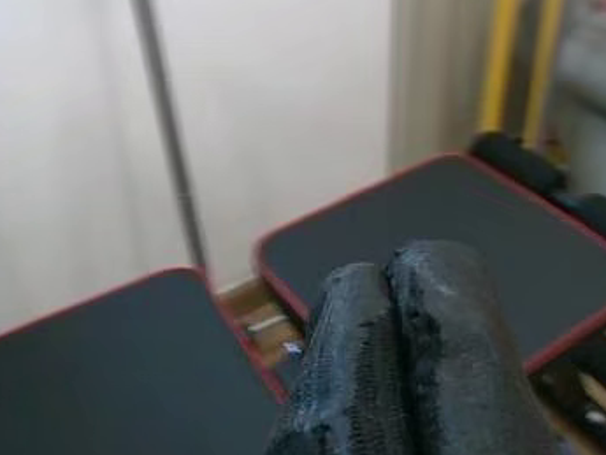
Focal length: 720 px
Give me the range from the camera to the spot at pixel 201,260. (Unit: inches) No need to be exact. It's 38 inches away.
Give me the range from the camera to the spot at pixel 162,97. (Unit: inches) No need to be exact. It's 33 inches away.
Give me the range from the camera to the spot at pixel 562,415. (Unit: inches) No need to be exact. It's 41 inches away.
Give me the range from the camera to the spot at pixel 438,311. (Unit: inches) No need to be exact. It's 3 inches away.
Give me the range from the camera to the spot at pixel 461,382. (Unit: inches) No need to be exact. It's 3 inches away.
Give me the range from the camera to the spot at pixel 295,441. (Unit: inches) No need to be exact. It's 3 inches away.
